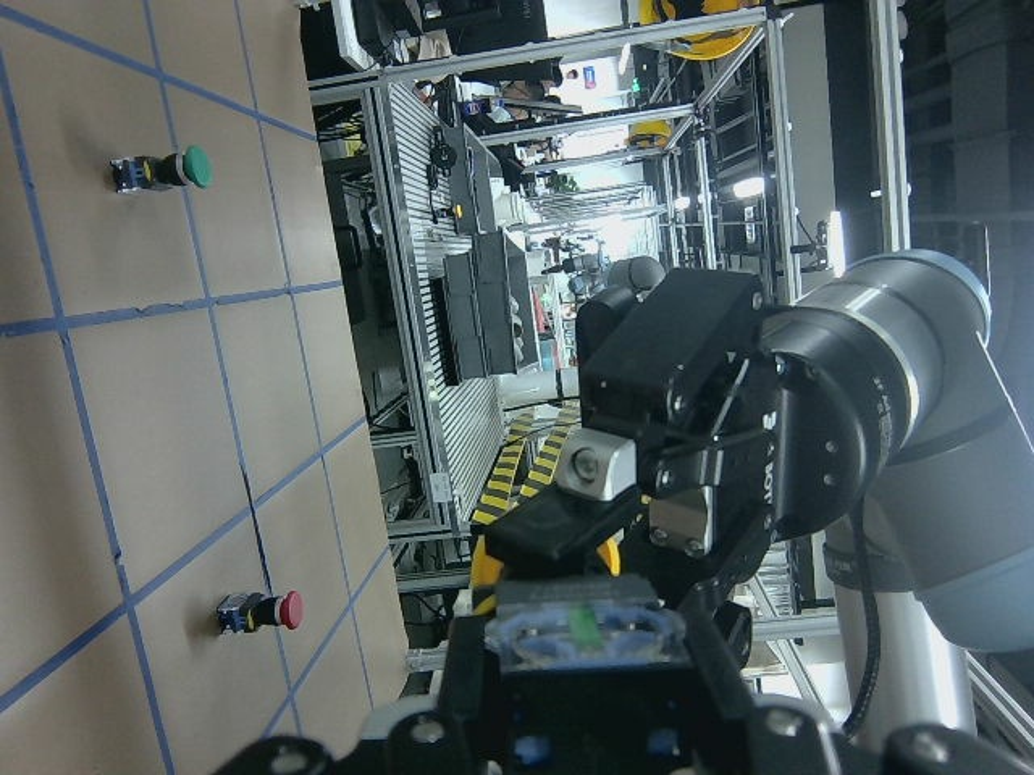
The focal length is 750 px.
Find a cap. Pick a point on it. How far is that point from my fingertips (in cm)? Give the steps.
Where the fingertips would meet: pixel (579, 658), depth ≈ 16.0 cm
Cap: pixel (196, 160), depth ≈ 71.9 cm
Forward = object depth − fingertip depth = 71.9 − 16.0 = 55.9 cm
Right of the fingertips ≈ -32.8 cm
Down from the fingertips ≈ -27.6 cm
Total distance = √(forward² + right² + down²) = √(55.9² + (-32.8)² + (-27.6)²) = 70.4 cm
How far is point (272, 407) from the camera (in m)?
0.955
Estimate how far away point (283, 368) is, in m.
1.002
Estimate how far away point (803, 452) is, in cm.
25.3
